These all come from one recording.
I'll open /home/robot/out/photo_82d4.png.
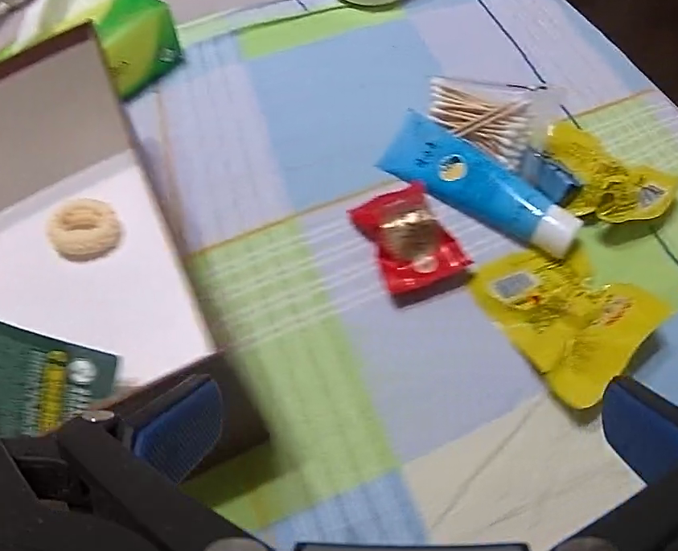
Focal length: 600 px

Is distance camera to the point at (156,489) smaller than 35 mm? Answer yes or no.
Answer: no
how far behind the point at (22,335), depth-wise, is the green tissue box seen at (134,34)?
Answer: 112 mm
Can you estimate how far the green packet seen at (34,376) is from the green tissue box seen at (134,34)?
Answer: 267 mm
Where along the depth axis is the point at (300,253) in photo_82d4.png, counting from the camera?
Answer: 376 mm
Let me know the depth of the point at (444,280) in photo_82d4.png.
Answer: 359 mm
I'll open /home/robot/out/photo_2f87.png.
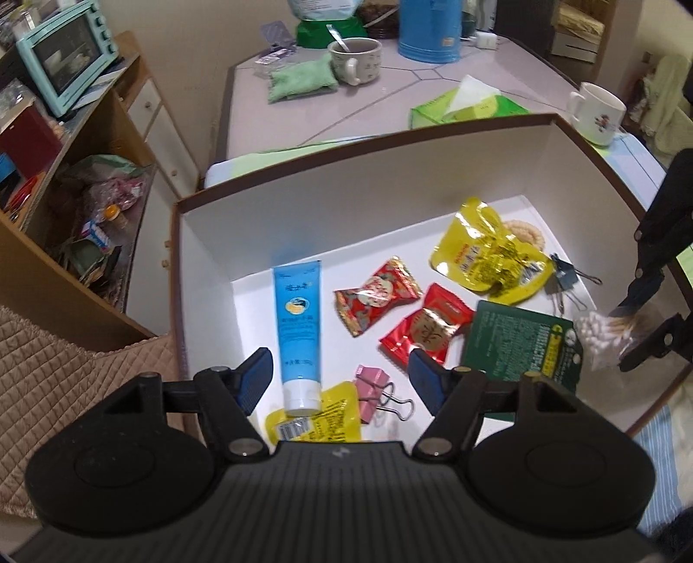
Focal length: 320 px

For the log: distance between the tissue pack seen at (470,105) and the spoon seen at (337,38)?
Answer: 320 mm
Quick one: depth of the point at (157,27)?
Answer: 753 mm
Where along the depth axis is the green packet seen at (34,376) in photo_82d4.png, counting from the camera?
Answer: 306 mm
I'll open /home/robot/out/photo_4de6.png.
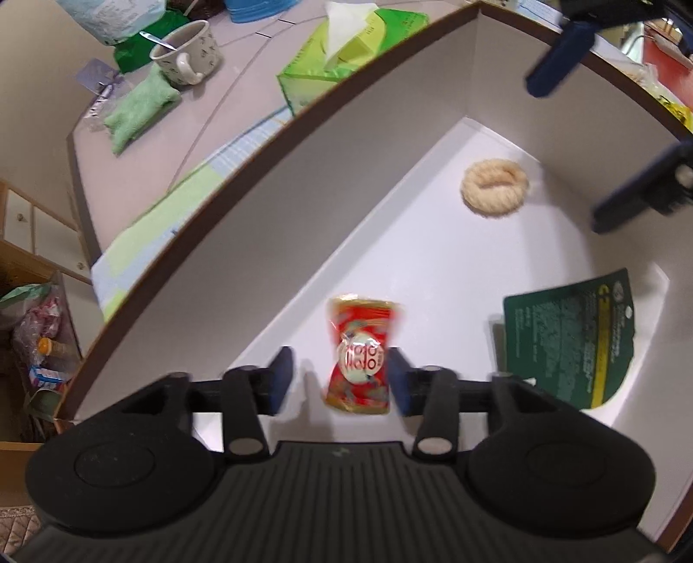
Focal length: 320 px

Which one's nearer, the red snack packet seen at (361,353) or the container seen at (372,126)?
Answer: the container
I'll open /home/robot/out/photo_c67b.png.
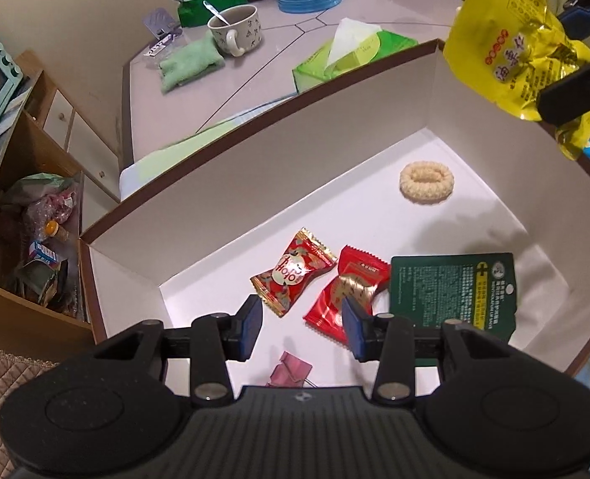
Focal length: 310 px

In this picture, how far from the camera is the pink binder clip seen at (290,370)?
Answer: 234 mm
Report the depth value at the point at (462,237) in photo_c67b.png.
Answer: 258 mm
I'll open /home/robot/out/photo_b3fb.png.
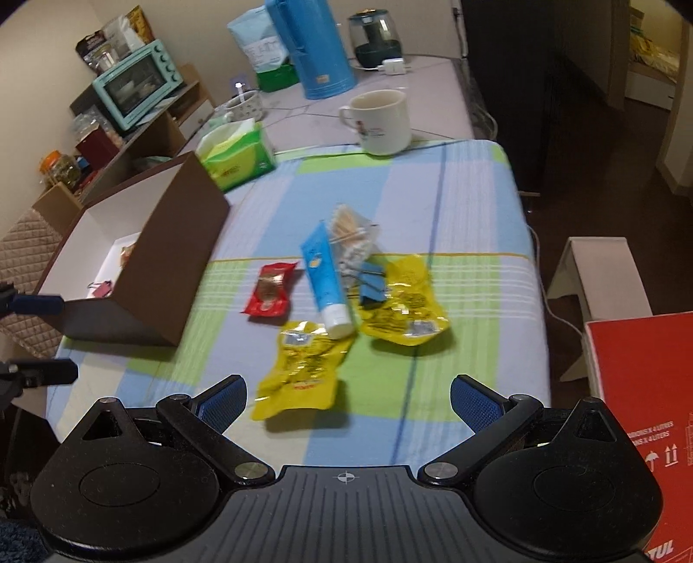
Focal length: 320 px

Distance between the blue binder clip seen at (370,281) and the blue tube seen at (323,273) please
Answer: 51 mm
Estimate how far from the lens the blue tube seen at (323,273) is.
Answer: 334 mm
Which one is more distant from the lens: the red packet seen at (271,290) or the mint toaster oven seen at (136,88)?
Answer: the mint toaster oven
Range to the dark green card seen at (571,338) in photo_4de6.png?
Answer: 154 mm
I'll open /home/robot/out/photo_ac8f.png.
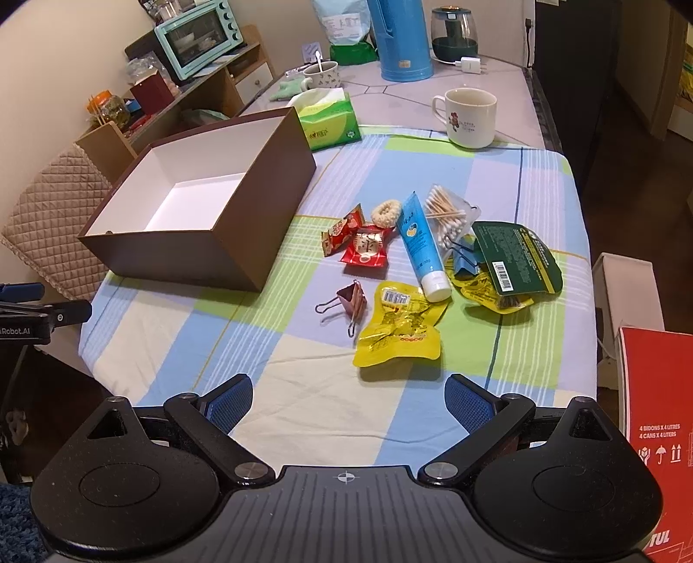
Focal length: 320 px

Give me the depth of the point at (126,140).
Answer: 803 mm
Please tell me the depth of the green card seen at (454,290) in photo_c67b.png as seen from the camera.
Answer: 213 mm
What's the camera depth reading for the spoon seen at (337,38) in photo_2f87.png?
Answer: 462 mm
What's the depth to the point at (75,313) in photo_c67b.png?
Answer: 650 mm
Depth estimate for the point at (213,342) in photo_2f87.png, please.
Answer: 210 mm
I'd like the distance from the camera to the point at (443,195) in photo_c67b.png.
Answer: 270 mm
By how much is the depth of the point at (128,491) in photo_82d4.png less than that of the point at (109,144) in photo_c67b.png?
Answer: 1109 mm
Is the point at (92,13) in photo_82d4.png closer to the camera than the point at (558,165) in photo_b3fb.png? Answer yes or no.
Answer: yes
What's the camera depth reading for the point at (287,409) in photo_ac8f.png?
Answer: 317 mm
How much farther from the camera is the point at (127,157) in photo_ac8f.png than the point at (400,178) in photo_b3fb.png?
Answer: 444 mm
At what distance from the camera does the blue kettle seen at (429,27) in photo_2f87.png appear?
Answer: 461 mm
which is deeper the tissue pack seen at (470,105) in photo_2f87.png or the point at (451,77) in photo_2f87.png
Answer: the point at (451,77) in photo_2f87.png
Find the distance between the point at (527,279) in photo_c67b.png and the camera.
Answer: 227 mm
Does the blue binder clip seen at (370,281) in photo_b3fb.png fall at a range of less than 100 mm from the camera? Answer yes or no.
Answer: no
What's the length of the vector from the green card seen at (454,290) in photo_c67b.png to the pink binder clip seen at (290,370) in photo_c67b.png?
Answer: 142 mm
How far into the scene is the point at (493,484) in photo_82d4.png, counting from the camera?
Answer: 296 mm
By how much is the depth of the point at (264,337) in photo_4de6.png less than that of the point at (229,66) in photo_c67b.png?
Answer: 239 mm
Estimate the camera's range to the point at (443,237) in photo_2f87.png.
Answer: 294 mm
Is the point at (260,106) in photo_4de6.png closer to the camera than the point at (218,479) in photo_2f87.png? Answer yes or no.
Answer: no
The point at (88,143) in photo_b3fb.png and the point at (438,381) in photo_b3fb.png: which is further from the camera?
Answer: the point at (88,143) in photo_b3fb.png
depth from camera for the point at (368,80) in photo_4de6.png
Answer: 132 mm
